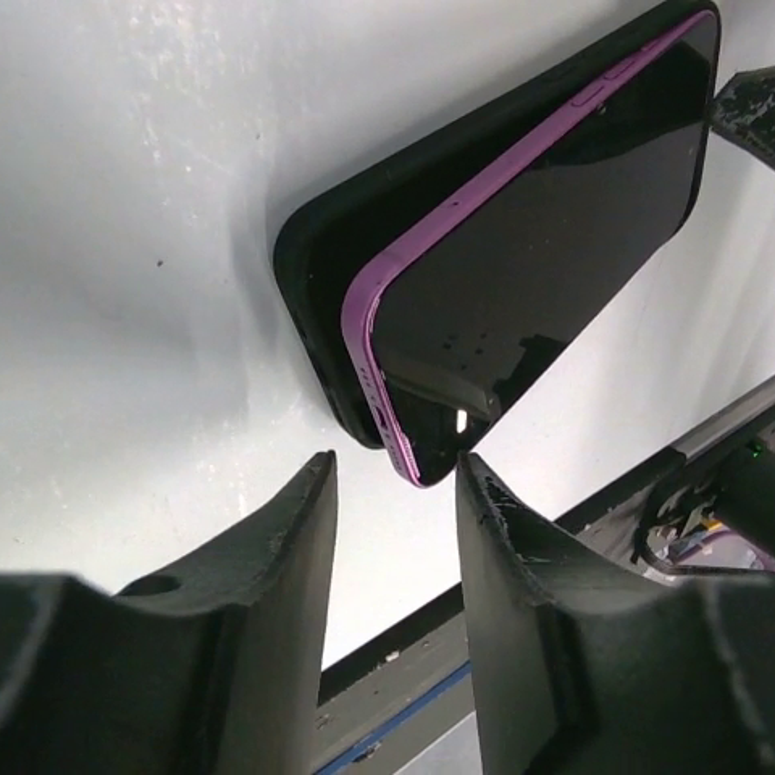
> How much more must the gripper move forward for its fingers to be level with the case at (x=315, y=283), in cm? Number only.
2.5
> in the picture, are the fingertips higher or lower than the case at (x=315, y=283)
lower
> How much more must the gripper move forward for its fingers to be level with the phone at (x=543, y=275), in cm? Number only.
5.0
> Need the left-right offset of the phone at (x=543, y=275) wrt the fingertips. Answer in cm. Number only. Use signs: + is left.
-3.9
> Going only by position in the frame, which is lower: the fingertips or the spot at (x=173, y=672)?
the spot at (x=173, y=672)
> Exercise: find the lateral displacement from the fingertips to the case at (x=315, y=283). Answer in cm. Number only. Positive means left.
1.8
